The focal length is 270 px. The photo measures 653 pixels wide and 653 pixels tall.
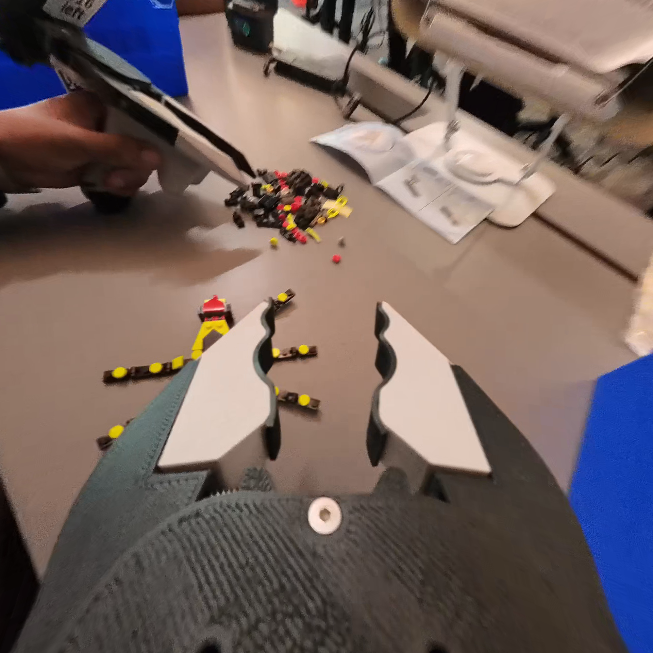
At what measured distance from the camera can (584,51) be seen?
23.6cm

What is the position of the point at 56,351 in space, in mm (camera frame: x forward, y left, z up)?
(209, 206, -19)

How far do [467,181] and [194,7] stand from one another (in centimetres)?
70.6

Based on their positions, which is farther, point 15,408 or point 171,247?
point 171,247

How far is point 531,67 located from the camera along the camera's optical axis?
0.254m

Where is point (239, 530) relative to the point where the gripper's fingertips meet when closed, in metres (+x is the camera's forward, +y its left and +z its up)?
(-0.105, 0.015, -0.050)

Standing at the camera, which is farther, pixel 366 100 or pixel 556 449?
pixel 366 100

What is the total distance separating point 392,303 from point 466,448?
0.220 m

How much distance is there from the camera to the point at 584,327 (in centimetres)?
29.6

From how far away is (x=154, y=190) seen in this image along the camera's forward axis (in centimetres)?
31.0

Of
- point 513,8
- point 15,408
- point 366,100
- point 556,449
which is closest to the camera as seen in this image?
point 15,408

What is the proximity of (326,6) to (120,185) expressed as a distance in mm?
2743

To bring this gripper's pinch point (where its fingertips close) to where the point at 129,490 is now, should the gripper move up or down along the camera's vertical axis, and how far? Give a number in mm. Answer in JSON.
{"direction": "down", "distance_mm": 49}

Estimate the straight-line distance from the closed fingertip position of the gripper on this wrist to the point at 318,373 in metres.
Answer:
0.094

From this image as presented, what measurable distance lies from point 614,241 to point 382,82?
49.5cm

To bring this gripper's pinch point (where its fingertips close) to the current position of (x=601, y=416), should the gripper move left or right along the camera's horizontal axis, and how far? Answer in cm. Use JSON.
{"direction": "right", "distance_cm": 22.7}

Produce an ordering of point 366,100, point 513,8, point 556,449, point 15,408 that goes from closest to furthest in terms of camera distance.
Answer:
point 15,408
point 556,449
point 513,8
point 366,100

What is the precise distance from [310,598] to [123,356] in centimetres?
23.4

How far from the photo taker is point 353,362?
0.239m

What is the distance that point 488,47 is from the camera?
0.266 meters

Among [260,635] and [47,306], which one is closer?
[260,635]

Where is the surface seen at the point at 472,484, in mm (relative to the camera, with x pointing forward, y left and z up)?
(59, -31, -34)

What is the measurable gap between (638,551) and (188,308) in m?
0.332

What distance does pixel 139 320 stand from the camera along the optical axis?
0.756 ft

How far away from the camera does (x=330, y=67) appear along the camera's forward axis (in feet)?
1.621

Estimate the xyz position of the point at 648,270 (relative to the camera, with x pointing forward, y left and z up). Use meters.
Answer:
(0.356, -0.417, 0.073)

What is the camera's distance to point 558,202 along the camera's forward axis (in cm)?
41.3
